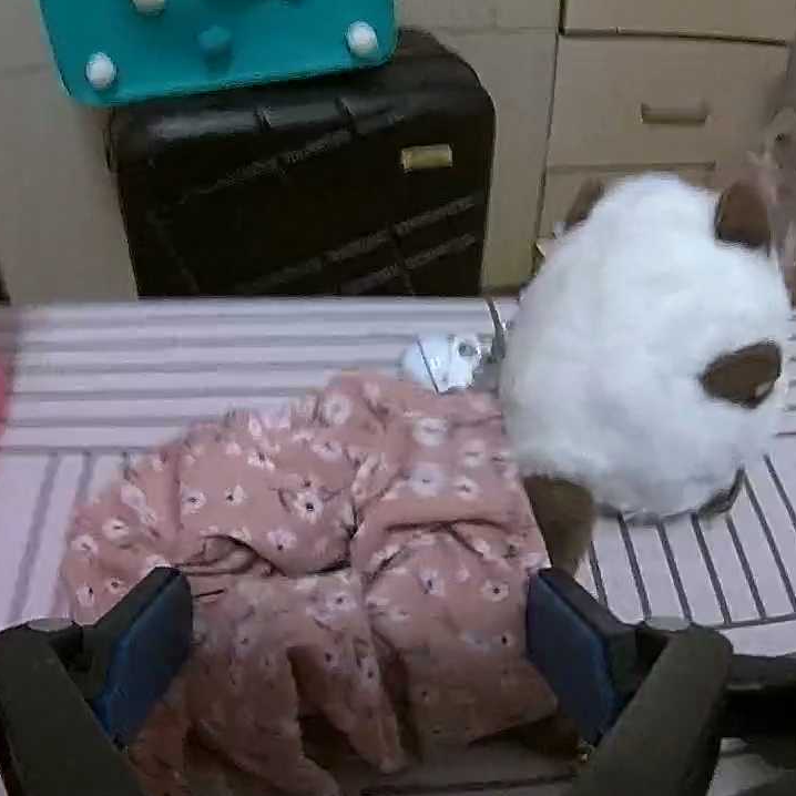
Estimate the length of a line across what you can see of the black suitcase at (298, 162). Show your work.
True size ≈ 34.9 cm
Opposite edges: (109, 163), (490, 162)
Size in pixels = √((490 - 109)² + (163 - 162)²) = 381 px
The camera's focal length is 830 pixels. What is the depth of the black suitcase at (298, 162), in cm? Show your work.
Distance from the camera = focal length × true size / size in pixels = 830 × 34.9 / 381 = 76.0 cm
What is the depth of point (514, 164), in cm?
101.0
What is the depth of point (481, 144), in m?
0.739
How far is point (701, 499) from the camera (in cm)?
18.1
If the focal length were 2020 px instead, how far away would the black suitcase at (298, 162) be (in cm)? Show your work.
Distance from the camera = focal length × true size / size in pixels = 2020 × 34.9 / 381 = 185.0 cm
